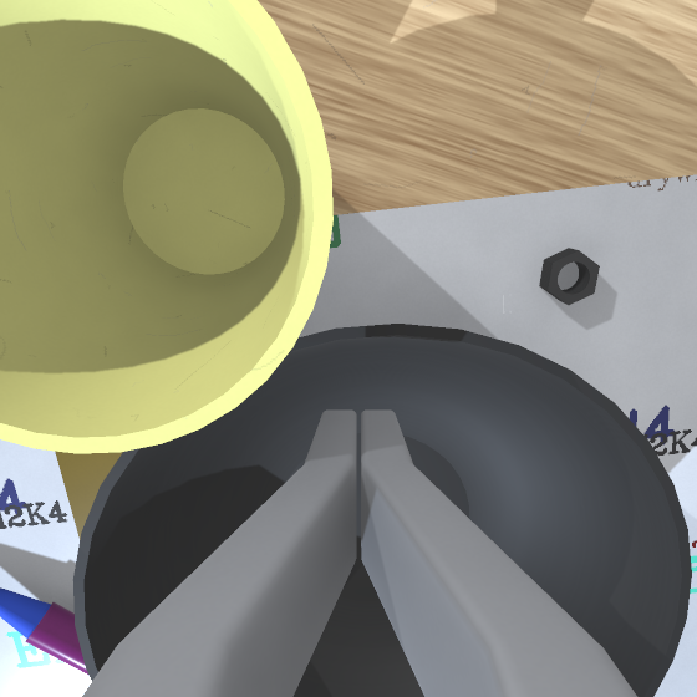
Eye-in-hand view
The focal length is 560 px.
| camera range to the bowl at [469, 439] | 205 mm |
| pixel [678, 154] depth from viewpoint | 185 mm |
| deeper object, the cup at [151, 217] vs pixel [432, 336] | The cup at [151, 217] |
